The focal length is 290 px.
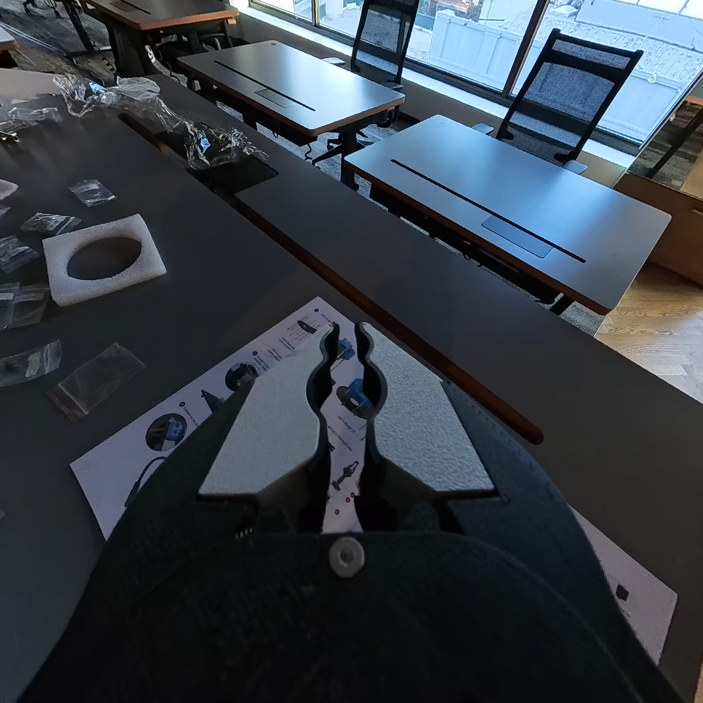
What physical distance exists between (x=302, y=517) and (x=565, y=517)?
0.710 feet

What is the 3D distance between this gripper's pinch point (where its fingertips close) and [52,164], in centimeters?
65.7

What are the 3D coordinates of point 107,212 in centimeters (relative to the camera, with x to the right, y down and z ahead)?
(-35.5, -20.2, 42.9)

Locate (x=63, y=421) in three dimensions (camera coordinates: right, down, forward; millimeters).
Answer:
(-265, 64, 271)

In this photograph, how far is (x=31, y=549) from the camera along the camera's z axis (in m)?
0.221

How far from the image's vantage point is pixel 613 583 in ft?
0.760

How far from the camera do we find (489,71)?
260.8cm

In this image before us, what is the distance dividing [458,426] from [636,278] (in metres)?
2.752

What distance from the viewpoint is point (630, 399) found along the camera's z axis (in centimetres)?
32.1

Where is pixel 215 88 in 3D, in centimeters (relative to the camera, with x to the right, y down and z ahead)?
(-80.7, -156.2, 175.3)

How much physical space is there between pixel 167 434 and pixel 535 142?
2.262 metres

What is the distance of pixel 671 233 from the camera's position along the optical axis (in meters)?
1.919

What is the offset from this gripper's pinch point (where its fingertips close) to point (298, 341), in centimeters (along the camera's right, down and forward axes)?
(-5.8, 0.1, 18.1)

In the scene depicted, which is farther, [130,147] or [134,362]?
[130,147]

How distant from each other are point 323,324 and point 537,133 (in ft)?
6.851

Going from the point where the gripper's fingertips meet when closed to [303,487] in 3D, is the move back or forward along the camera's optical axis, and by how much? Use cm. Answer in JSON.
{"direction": "back", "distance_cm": 8.3}

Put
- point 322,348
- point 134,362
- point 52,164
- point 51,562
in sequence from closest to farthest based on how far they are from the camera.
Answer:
point 322,348
point 51,562
point 134,362
point 52,164

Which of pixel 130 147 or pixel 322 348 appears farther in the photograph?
pixel 130 147

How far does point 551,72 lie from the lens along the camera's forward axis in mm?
1546

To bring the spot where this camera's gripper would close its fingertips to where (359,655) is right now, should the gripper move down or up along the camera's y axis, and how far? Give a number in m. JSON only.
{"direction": "down", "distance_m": 0.055}

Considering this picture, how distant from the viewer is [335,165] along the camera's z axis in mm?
2545

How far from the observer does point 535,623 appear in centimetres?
4.3

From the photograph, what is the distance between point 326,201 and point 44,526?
19.49 inches

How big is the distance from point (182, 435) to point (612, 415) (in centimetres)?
43.0

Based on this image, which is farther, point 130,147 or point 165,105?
point 165,105

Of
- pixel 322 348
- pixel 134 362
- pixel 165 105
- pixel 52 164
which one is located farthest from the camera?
pixel 165 105

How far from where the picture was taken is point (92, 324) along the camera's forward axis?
0.328 meters
